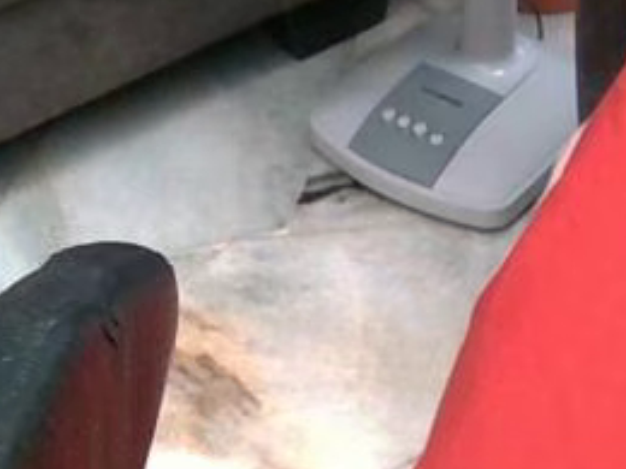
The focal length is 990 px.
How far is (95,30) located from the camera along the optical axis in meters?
0.835

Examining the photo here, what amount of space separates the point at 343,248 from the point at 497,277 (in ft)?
1.429

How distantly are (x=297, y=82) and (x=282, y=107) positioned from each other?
0.122 feet

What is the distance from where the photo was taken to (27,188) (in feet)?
3.034

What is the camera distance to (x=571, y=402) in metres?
0.370

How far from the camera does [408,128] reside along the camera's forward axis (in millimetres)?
848

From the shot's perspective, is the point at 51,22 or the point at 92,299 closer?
the point at 92,299

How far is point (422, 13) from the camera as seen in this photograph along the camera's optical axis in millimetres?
1020

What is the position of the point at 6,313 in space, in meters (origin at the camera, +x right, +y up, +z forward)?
(-0.025, -0.006, 0.082)

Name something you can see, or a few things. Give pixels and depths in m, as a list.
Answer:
- marble floor (266, 371): 0.762 m

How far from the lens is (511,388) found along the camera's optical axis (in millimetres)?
393

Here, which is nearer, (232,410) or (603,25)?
(603,25)

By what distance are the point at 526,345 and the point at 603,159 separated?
0.264 feet

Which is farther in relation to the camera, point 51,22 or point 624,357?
point 51,22

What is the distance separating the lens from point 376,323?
78.1 cm

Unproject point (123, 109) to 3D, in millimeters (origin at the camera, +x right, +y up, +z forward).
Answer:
(-186, 125, 988)

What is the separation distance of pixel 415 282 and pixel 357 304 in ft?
0.169

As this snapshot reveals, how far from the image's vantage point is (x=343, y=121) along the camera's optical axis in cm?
88.1
